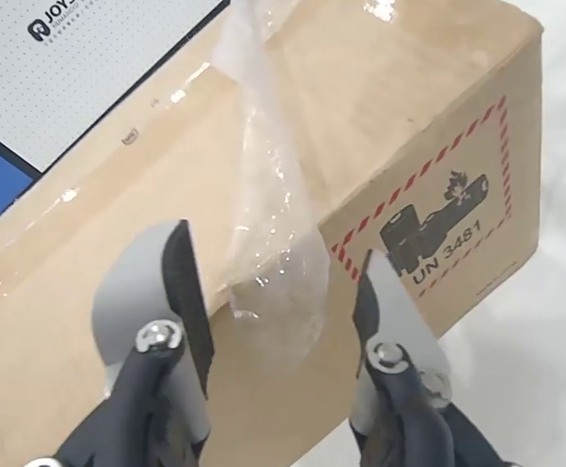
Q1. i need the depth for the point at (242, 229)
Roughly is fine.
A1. About 15 centimetres.

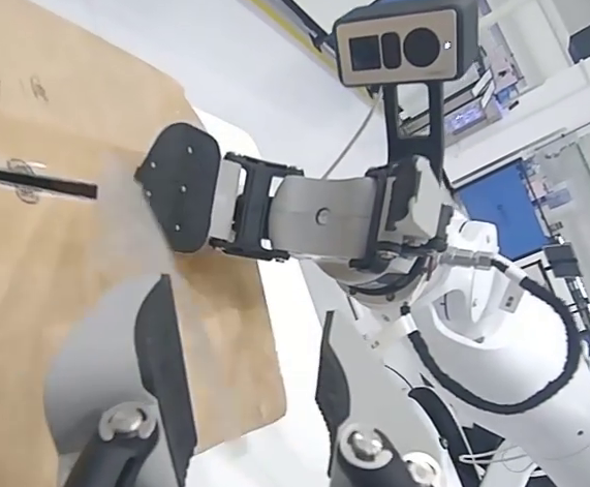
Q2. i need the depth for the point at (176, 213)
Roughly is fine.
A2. About 23 centimetres.

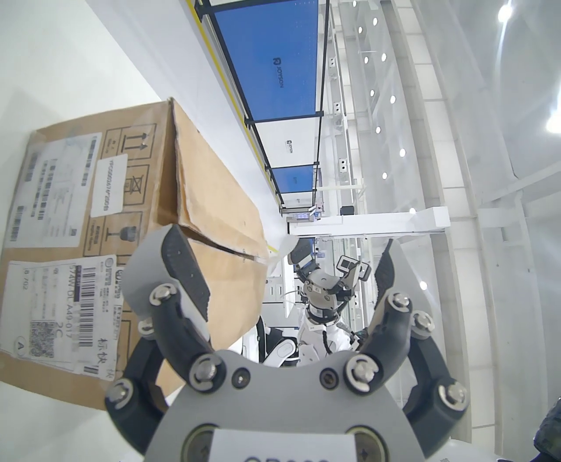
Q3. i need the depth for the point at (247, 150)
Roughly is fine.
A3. About 318 centimetres.

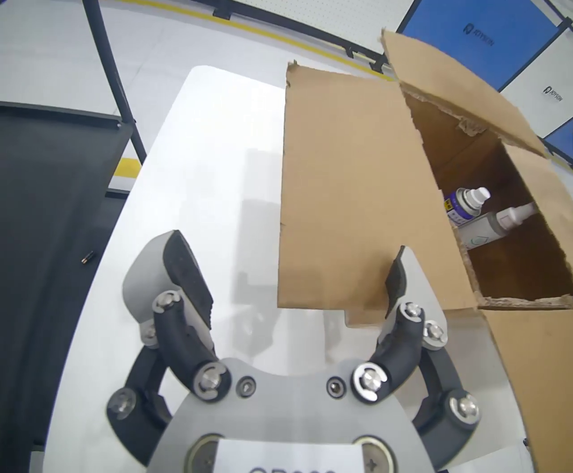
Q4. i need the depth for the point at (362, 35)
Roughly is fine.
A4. About 182 centimetres.

